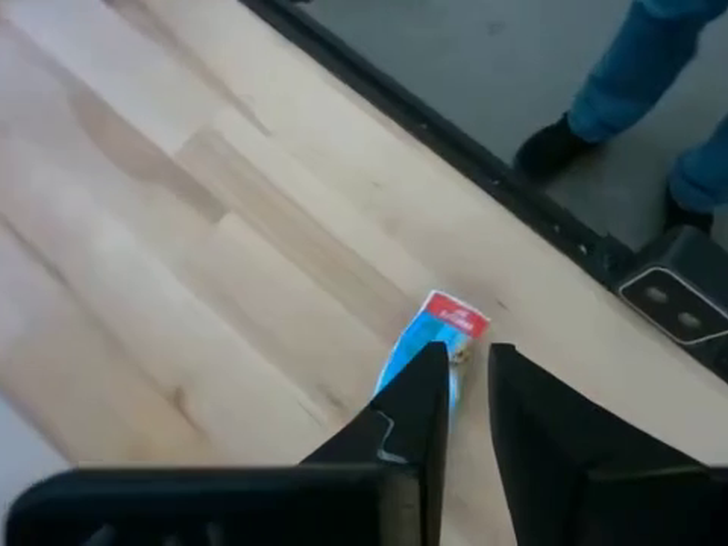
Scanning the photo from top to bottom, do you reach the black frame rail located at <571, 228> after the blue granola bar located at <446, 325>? no
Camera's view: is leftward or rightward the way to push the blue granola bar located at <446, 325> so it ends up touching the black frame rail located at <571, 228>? rightward
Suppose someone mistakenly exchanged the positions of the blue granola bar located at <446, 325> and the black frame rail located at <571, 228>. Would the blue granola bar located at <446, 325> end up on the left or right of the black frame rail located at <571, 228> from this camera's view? right
